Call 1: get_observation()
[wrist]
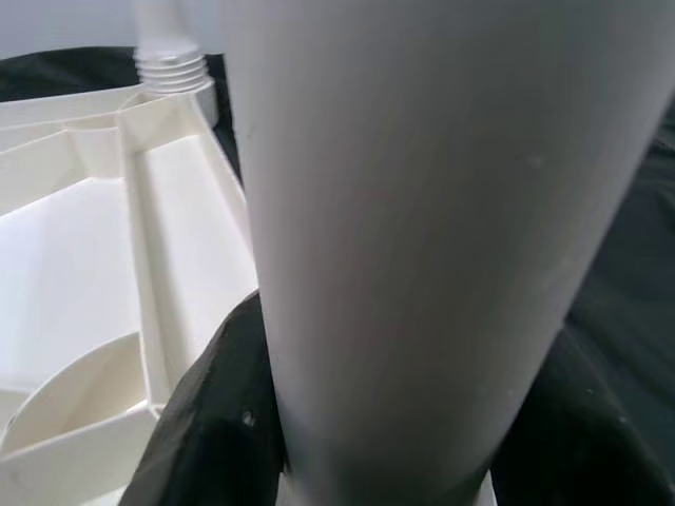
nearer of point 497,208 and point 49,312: Point 497,208.
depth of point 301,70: 1.8 inches.
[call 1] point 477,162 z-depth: 1.8 inches.
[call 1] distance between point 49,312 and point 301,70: 7.4 inches.
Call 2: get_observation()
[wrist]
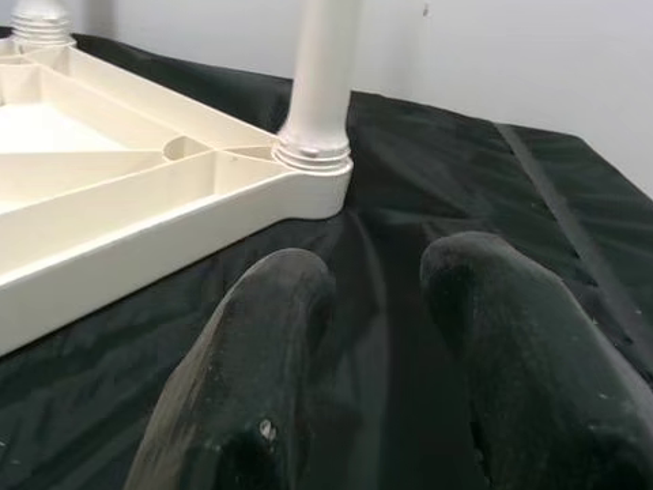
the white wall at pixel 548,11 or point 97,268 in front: Point 97,268.
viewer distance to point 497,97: 23.0 inches.
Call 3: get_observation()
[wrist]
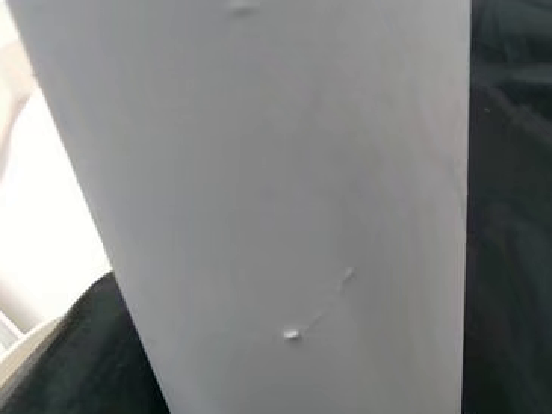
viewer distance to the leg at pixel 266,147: 2.3 inches.
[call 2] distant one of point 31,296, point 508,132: Point 508,132.
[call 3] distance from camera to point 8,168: 13.1 inches.
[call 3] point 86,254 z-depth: 9.9 inches.
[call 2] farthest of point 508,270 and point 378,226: Point 378,226.
